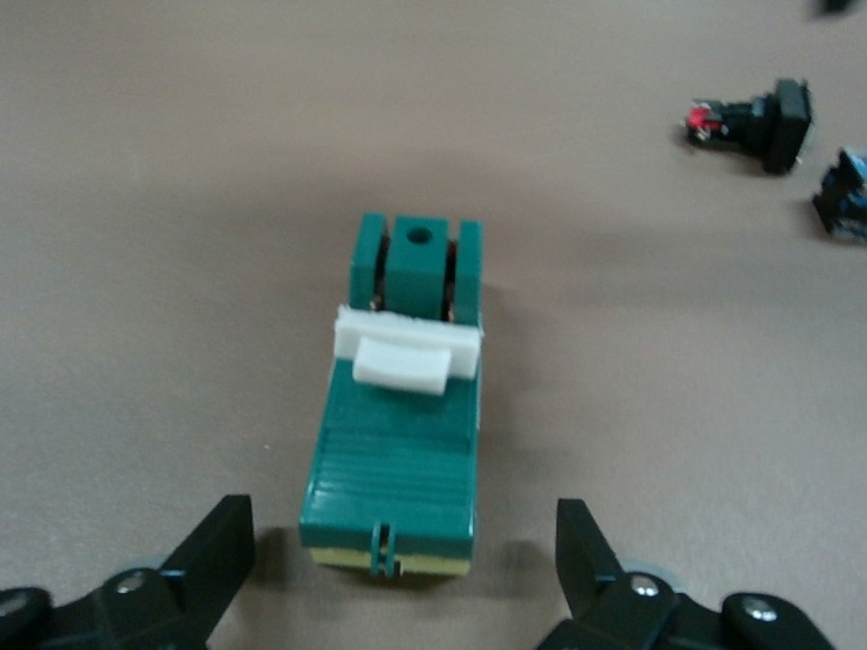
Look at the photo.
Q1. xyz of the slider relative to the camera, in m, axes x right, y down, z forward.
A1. -0.008, 0.005, 0.135

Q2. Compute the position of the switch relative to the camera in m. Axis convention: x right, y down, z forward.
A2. -0.010, 0.022, 0.147

